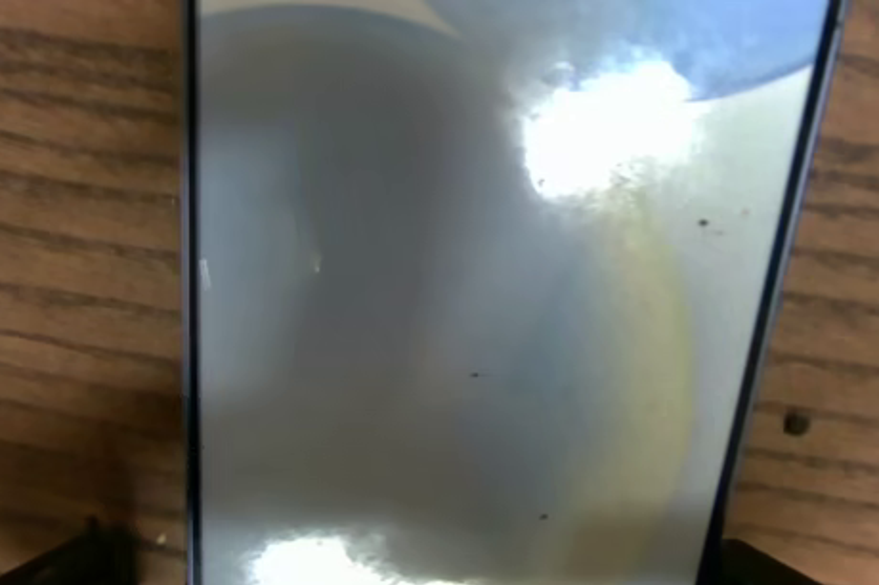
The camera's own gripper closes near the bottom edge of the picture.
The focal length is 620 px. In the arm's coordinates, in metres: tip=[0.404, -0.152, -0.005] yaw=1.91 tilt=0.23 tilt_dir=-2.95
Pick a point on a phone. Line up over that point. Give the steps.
Phone: at (495, 174)
Going straight down, the gripper lands at: (412, 563)
Error right in the image ≈ 0.011 m
Error up in the image ≈ 0.058 m
Image right, in the arm's axes = (cos(yaw), sin(yaw)) = (cos(1.91), sin(1.91)) = (-0.333, 0.943)
Image up, in the arm's axes = (-sin(yaw), cos(yaw)) = (-0.943, -0.333)
Move = error right × image right + error up × image up = 0.011 × (-0.333, 0.943) + 0.058 × (-0.943, -0.333) = (-0.058, -0.009) m
Target = tip + move = (0.404, -0.152) + (-0.058, -0.009) = (0.346, -0.161) m
Distance to move = √((-0.058)² + (-0.009)²) = 0.059 m
Already lined up (within 0.02 m)? 0.059 ≥ 0.02, so no
